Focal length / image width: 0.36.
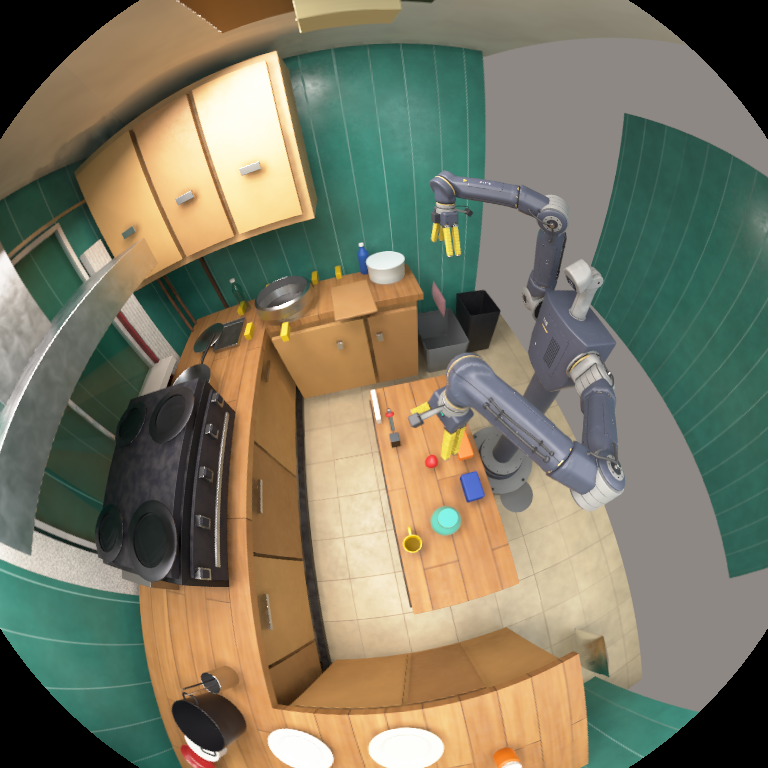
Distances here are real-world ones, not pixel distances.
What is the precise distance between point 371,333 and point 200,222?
4.226 feet

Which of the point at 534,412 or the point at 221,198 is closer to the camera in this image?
the point at 534,412

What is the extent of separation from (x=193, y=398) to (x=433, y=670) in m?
1.650

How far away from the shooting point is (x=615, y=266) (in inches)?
86.27

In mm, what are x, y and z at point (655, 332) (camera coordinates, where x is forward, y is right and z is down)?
(1860, 2890, -548)

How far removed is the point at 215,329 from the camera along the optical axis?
167.9cm

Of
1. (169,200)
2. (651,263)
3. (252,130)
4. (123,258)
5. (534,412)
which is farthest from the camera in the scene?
(651,263)

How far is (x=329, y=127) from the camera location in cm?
111.9

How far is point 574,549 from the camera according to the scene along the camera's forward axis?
1.356 m

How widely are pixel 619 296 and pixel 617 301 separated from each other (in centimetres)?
7.4

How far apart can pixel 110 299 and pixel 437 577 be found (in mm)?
1485

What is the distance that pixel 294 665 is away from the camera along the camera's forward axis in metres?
0.810

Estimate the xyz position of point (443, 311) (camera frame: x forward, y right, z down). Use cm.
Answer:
(206.0, 46.5, -56.6)

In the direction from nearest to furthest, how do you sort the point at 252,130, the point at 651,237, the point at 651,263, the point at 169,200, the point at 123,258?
the point at 123,258 < the point at 252,130 < the point at 169,200 < the point at 651,237 < the point at 651,263

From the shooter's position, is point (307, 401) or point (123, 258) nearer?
point (123, 258)

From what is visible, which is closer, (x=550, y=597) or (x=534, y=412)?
(x=534, y=412)

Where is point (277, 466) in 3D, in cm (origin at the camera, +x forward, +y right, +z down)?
(157.4, -66.5, 51.5)

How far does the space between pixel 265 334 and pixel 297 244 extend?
0.705 m

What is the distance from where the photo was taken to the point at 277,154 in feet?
2.851

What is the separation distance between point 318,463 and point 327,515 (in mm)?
419

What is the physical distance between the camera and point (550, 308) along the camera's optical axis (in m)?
0.830

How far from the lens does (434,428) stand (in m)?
1.166

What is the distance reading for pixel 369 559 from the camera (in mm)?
1554
